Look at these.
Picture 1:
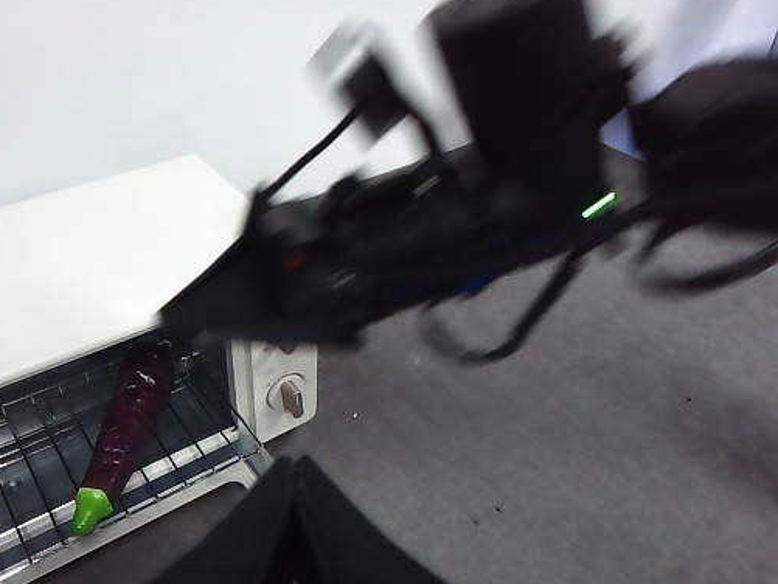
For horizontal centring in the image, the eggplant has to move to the right.
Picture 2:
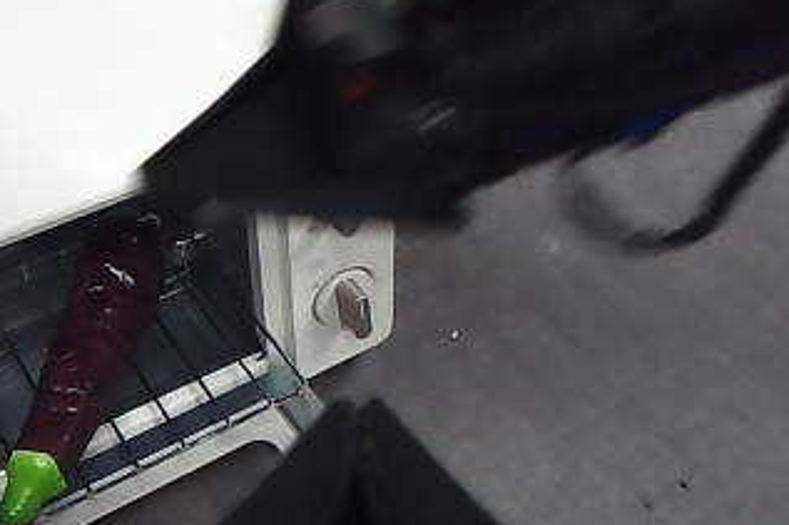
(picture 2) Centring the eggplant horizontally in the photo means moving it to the right.
